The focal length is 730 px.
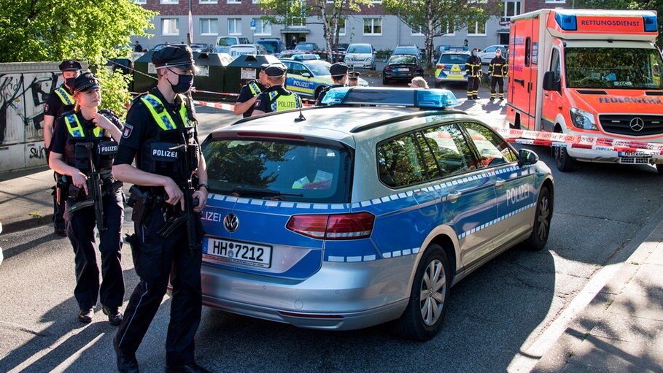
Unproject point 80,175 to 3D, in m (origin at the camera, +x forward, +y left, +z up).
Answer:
(5.15, 1.75, 0.08)

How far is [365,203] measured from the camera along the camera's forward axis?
4488mm

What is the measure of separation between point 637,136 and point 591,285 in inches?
231

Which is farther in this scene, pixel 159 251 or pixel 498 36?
pixel 498 36

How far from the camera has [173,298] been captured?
4.37 metres

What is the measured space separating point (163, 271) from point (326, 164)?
1.20 metres

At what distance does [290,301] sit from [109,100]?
30.4 feet

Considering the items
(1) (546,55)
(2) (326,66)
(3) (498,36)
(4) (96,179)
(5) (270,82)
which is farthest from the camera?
(3) (498,36)

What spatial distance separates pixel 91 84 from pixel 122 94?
7.99m

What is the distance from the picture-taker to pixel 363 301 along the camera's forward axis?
442 cm

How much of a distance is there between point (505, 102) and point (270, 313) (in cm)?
2219

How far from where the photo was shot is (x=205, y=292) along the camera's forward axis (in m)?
4.70

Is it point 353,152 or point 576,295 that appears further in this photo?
point 576,295

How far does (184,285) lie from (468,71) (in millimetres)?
23092

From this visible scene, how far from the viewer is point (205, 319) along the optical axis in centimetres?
545

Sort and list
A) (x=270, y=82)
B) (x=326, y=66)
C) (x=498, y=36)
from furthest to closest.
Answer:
(x=498, y=36)
(x=326, y=66)
(x=270, y=82)

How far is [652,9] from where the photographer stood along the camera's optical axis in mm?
36196

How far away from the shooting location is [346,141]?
4.68 metres

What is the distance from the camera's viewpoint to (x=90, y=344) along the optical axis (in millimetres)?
5015

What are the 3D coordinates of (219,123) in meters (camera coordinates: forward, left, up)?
(18.43, 2.82, 1.57)

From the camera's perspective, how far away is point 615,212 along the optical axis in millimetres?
9346

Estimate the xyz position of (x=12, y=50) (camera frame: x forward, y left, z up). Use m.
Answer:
(11.83, 5.13, 2.19)
